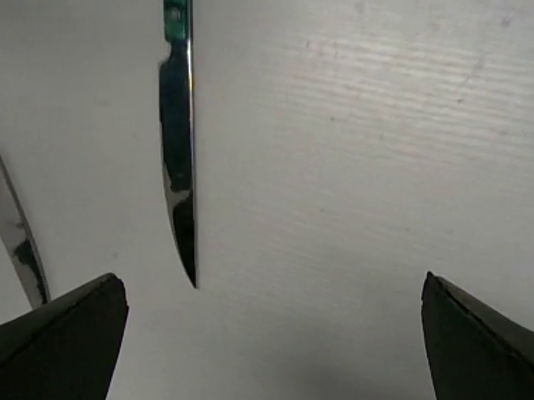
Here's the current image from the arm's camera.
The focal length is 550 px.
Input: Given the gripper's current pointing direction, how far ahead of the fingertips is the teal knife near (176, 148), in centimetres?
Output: Around 12.2 centimetres.
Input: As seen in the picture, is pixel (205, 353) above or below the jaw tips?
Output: Below.
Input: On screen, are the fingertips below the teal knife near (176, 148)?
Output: Yes.
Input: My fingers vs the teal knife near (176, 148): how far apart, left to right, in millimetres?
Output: Left: 54 millimetres.
